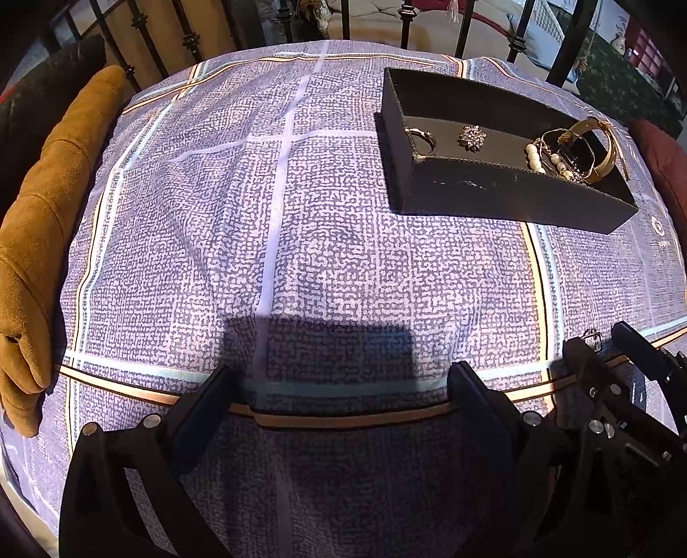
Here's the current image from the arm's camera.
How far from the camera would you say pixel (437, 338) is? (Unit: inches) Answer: It's 4.5 inches away.
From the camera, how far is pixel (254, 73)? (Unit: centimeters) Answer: I'd say 18.7 centimeters.
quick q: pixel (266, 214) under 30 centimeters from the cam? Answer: yep
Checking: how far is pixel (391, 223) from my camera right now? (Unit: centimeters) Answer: I'd say 13.3 centimeters.
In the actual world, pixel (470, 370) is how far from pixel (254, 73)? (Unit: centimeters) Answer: I'd say 30.1 centimeters.
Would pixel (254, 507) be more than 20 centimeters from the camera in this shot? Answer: nope
